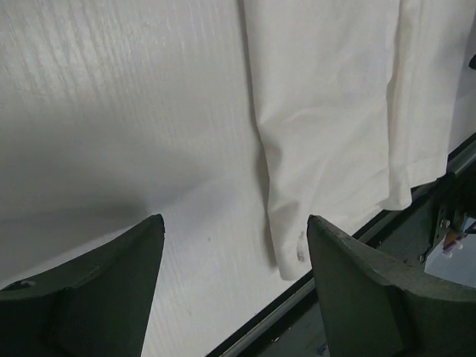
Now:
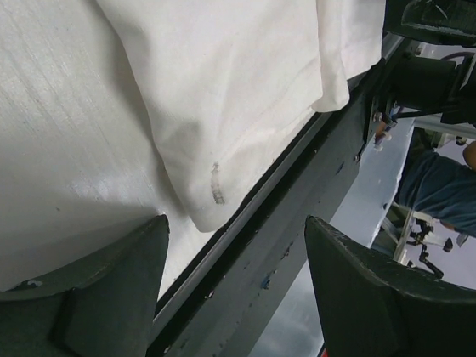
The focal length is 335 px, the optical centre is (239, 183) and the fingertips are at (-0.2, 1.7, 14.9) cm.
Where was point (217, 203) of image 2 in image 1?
[298, 260]
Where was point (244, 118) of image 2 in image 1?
[326, 204]
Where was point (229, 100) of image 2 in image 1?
[318, 191]
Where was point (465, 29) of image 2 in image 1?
out of view
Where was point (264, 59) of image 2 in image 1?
[345, 167]
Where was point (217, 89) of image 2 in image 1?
[312, 184]
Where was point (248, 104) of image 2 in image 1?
[330, 195]
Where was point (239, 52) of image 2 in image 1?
[329, 161]
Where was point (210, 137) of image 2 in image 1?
[303, 213]
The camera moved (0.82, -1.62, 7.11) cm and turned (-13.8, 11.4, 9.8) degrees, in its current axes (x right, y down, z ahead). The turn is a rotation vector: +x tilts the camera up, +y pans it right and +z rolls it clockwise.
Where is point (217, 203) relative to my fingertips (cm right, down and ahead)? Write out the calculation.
Match in image 1: (298, 260)
Lens distortion: small
Without the rotation = (298, 260) rotated by (13.8, -11.4, -9.8) degrees = (235, 172)
Parallax in y = 172 - 203 = -31 px
Pixels from centre = 172 - 183 = -11 px
Depth = (focal length × move down - pixels from centre × move ahead) / parallax = (335 × (-1.62) - (-11) × 7.11) / (-31) = (-542.7 - (-78.21)) / (-31) = -464.49 / (-31) = 15.0 cm
Right of the camera = (x - centre x) × depth / focal length = (217 - 239) × 15.0 / 335 = -1.0 cm
Down from the camera = (y - centre y) × depth / focal length = (203 - 183) × 15.0 / 335 = 0.9 cm
Offset = (right, down, depth) - fingertips = (-1.0, 0.9, 15.0) - (-0.2, 1.7, 14.9) = (-0.8, -0.8, 0.1) cm
Between the fingers? maybe
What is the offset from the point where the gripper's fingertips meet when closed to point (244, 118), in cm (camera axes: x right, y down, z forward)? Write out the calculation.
Match in image 1: (326, 204)
Lens distortion: small
Without the rotation = (326, 204) rotated by (13.8, -11.4, -9.8) degrees = (254, 114)
Parallax in x = 254 - 244 = 10 px
Pixels from centre = 254 - 239 = 15 px
Depth = (focal length × move right - pixels from centre × move ahead) / parallax = (335 × 0.82 - 15 × 7.11) / 10 = (274.7 - 106.65) / 10 = 168.05 / 10 = 16.8 cm
Right of the camera = (x - centre x) × depth / focal length = (244 - 239) × 16.8 / 335 = 0.3 cm
Down from the camera = (y - centre y) × depth / focal length = (118 - 183) × 16.8 / 335 = -3.3 cm
Offset = (right, down, depth) - fingertips = (0.3, -3.3, 16.8) - (-0.2, 1.7, 14.9) = (0.5, -5.0, 1.9) cm
Between the fingers? no
